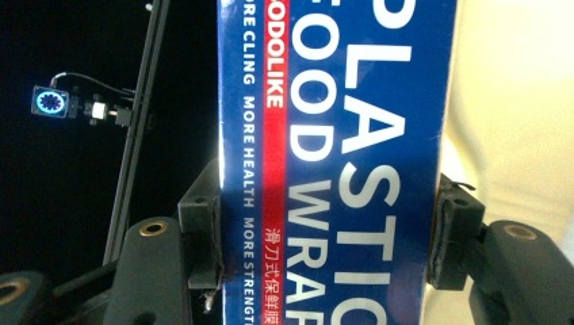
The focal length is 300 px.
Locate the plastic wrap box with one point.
[332, 163]
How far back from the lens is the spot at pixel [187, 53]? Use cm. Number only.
86.7
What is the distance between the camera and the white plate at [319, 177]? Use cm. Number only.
not in frame
